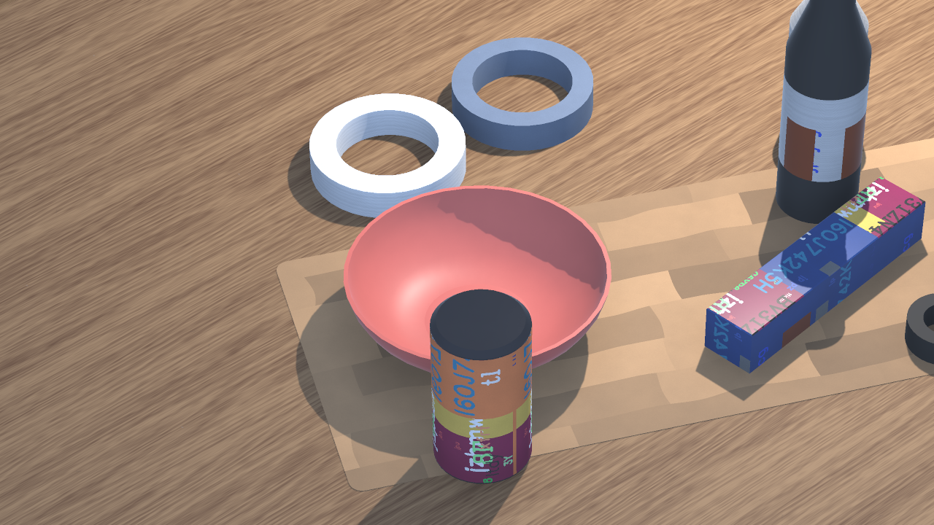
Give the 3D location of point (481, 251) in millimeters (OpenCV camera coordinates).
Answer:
(11, -8, 2191)

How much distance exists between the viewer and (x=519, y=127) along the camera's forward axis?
89.76 inches

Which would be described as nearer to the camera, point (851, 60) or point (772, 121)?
point (851, 60)

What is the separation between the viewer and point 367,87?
2.354m

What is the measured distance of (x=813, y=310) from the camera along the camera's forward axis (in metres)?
2.138

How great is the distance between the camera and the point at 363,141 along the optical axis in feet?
7.564

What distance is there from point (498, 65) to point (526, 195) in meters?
0.199

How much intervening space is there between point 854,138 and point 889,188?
4.7cm

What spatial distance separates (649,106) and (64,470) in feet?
1.828

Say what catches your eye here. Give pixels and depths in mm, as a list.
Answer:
- bowl (476, 254): 2191 mm
- can (481, 386): 1971 mm

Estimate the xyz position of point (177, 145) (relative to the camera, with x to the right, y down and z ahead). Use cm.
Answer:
(-21.7, -8.8, 230.5)

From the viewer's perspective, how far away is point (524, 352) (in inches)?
77.64

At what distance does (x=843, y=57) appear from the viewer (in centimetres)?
213.1

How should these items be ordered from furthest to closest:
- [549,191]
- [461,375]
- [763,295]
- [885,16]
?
[885,16] → [549,191] → [763,295] → [461,375]

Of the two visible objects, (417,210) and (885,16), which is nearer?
(417,210)

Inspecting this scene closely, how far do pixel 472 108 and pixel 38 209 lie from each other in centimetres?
33.0

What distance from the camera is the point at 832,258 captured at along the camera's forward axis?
2.144m

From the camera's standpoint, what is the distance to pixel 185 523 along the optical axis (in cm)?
201.5
